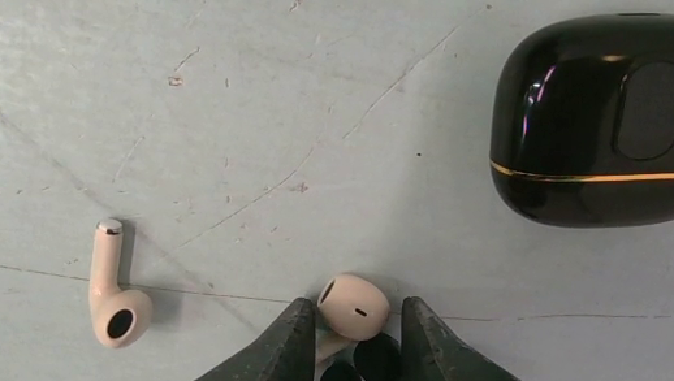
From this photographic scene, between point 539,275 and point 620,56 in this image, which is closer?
point 620,56

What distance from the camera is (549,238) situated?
0.471ft

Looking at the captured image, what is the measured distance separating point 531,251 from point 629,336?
1.77 inches

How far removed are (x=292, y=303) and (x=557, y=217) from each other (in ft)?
0.218

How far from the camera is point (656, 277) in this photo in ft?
0.490

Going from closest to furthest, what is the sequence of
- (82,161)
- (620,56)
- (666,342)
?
(620,56), (82,161), (666,342)

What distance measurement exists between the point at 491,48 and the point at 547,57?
17 mm

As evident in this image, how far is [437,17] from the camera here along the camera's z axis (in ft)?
0.401

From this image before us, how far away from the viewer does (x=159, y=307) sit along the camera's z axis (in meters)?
0.147

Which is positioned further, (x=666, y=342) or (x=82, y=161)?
(x=666, y=342)

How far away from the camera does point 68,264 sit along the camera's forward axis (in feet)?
0.465

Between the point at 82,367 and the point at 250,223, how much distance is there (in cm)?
6.6

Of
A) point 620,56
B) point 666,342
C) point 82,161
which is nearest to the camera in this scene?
point 620,56

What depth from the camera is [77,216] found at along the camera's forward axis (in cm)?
13.7

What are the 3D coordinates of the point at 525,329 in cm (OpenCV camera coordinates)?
(5.3, 4.0, 15.5)

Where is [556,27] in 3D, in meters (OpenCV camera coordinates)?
(0.044, -0.032, 0.113)

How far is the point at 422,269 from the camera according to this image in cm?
14.6

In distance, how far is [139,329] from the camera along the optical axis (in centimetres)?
13.8

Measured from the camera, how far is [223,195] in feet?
0.445

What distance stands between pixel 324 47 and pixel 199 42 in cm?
2.6

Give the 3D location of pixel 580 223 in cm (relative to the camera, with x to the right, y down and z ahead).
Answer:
(5.3, 0.7, 12.0)

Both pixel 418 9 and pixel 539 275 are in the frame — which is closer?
pixel 418 9

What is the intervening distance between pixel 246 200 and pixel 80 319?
0.187 ft
